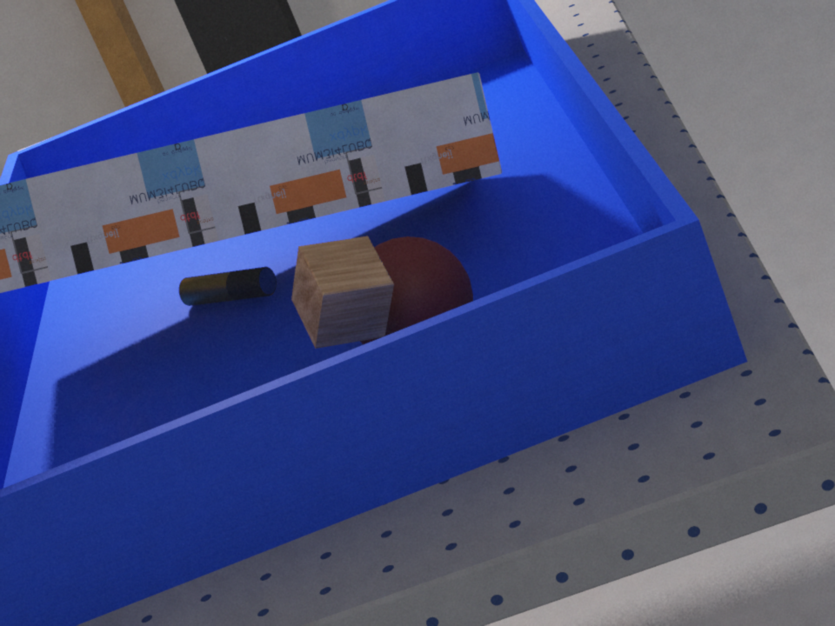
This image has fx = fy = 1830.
the spot at x=288, y=334 / the box located at x=244, y=181 distance - 0.125 metres.
the block located at x=342, y=291 / the battery located at x=228, y=286 distance - 0.268 metres.
the spot at x=61, y=200 / the spot at x=450, y=86 distance - 0.215 metres.
the spot at x=270, y=296 / the spot at x=673, y=406 distance - 0.367 metres.
the spot at x=514, y=246 / the spot at x=142, y=106 distance - 0.427 metres.
